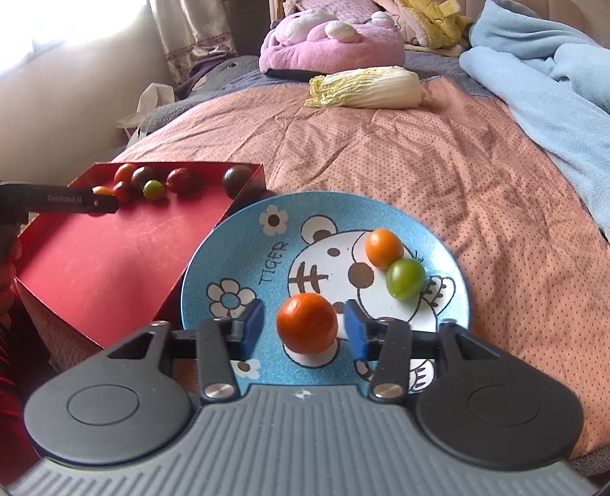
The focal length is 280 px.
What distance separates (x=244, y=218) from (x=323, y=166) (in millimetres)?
142

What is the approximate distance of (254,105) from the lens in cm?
51.6

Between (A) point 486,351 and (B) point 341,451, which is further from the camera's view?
(A) point 486,351

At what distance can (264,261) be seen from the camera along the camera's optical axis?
0.783ft

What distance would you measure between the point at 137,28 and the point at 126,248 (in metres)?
1.533

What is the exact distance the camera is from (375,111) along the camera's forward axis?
1.429 feet

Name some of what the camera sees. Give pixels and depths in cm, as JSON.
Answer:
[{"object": "blue cartoon-tiger plate", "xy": [214, 260], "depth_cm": 21.6}]

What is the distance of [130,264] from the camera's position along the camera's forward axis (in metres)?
0.252

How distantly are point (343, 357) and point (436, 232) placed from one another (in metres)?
0.138

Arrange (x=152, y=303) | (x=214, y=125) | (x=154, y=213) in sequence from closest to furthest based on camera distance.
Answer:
1. (x=152, y=303)
2. (x=154, y=213)
3. (x=214, y=125)

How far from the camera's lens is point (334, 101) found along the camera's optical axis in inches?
18.03

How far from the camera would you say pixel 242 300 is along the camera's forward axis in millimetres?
209

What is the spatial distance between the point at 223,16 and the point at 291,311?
165.9 cm

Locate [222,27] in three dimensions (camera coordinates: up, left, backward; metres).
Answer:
(1.150, 0.442, -1.189)

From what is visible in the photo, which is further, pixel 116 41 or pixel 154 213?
pixel 116 41

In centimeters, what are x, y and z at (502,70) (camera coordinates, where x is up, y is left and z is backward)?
(32.2, -37.9, -37.3)

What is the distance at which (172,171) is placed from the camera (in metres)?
0.318

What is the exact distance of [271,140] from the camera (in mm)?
395
